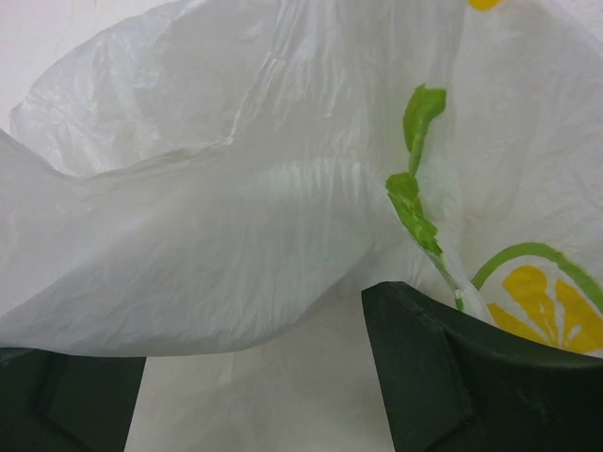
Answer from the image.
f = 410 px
distance camera to the surface at 415,427 - 103 mm.
depth to the surface at 214,25 - 234 mm.
the surface at 252,430 to the surface at 415,427 dist - 114 mm.
the surface at 575,303 observed depth - 146 mm.
the surface at 398,38 z-depth - 185 mm.
distance camera to the surface at 252,430 - 193 mm.
measured distance the surface at 575,303 to the surface at 214,25 - 221 mm.
